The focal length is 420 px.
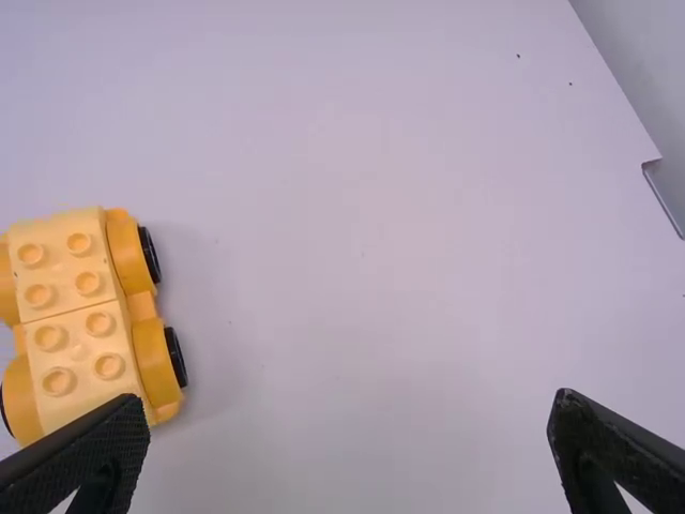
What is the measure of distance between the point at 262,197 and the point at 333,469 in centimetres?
14.1

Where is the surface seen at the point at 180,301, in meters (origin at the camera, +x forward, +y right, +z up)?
(0.200, -0.078, -0.019)

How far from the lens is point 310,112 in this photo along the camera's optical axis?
25.6 centimetres

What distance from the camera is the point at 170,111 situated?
0.231 metres

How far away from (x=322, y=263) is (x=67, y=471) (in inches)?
6.41

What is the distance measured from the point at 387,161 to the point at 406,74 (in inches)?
2.92

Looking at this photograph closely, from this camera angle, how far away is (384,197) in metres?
0.249

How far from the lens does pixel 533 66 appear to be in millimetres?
327

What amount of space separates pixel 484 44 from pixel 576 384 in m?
0.253

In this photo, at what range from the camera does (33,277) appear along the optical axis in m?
0.151

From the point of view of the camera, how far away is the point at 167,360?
16.1 cm

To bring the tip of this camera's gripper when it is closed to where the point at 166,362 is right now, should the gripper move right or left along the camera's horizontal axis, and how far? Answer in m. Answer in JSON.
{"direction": "left", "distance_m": 0.069}

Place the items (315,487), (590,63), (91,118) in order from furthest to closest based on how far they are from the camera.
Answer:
(590,63) > (91,118) > (315,487)

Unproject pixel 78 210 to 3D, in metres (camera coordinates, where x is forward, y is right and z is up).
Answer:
(0.168, -0.107, 0.021)

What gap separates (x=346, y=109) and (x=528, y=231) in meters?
0.140

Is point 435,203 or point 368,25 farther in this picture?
point 368,25

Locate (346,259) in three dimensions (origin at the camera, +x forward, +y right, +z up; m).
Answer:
(0.229, 0.001, 0.001)

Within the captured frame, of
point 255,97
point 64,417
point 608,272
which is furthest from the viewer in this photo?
point 608,272

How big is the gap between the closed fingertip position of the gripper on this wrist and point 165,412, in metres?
0.104

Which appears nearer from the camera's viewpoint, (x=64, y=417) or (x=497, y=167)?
(x=64, y=417)

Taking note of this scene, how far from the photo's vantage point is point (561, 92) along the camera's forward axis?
326 millimetres

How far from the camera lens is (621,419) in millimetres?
76

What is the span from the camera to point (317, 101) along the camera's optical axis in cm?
26.0

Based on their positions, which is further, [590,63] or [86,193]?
[590,63]

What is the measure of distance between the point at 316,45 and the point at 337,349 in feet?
0.647

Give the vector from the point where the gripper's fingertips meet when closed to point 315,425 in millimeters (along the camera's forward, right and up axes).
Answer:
(102, -14, -42)

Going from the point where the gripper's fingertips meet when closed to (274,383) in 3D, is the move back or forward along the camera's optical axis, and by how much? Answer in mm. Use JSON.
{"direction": "forward", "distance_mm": 104}
